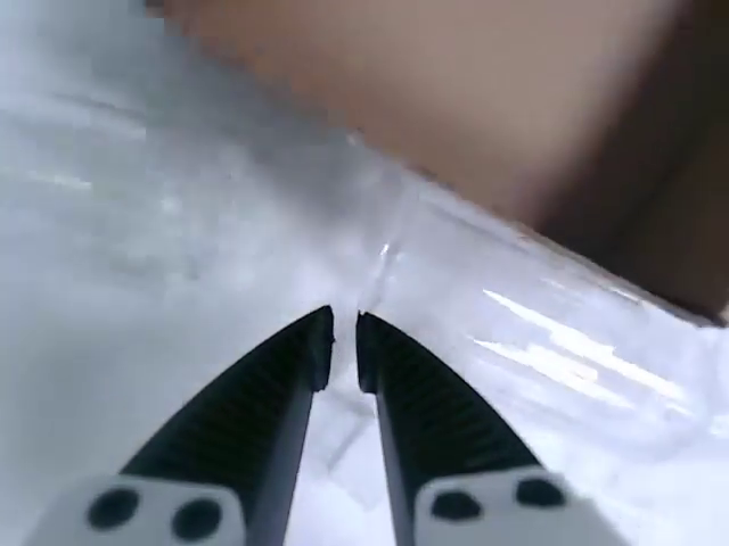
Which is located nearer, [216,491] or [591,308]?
[216,491]

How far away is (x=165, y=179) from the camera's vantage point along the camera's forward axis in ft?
0.505

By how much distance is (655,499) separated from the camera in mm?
172

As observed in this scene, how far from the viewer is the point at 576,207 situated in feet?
0.517

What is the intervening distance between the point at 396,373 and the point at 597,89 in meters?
0.105

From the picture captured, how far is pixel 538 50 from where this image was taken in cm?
15.0

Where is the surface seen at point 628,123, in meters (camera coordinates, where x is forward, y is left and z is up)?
(0.154, -0.076, 0.045)

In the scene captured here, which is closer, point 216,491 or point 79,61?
point 216,491

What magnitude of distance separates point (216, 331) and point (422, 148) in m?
0.085

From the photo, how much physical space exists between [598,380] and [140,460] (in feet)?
0.449

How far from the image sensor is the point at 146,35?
147 millimetres

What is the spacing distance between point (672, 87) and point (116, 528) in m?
0.174

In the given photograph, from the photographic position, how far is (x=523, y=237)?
0.158m

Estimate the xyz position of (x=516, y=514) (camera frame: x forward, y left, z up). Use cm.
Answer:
(7.3, -2.0, -3.4)

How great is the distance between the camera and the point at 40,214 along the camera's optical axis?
15.5cm

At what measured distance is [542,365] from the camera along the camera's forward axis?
0.165 m
